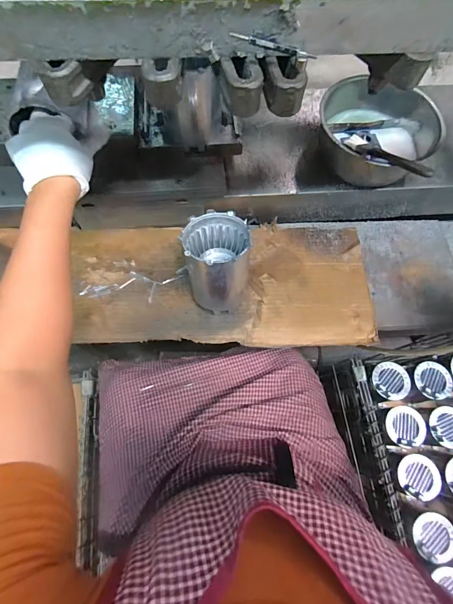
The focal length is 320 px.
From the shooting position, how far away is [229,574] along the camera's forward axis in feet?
0.76

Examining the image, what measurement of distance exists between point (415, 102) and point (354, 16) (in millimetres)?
379

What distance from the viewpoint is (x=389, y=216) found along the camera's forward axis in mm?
611

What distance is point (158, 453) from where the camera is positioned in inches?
21.40

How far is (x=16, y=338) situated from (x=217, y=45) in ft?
0.99

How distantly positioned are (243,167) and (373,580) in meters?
0.56

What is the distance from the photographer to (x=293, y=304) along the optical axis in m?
0.51

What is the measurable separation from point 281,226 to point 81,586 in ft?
1.70

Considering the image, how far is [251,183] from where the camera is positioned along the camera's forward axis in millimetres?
558

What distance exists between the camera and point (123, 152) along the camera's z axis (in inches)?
18.71

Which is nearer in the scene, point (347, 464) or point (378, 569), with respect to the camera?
point (378, 569)

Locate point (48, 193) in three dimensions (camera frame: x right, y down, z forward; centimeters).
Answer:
(-19.9, -12.2, 36.3)

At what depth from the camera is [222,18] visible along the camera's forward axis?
0.784ft

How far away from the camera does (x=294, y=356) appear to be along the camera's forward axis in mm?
698

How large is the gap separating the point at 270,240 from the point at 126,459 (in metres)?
0.45

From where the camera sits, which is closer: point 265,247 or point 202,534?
point 202,534

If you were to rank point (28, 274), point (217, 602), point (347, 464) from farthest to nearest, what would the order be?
point (347, 464) → point (28, 274) → point (217, 602)

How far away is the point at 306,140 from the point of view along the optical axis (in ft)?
1.90

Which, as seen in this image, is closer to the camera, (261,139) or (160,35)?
(160,35)

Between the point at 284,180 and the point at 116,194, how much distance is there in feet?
0.91

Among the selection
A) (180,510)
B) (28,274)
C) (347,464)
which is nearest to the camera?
(180,510)

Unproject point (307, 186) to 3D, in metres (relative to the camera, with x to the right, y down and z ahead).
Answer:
(0.136, -0.195, 0.548)

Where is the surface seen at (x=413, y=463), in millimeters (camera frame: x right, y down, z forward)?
(396, 342, 688)
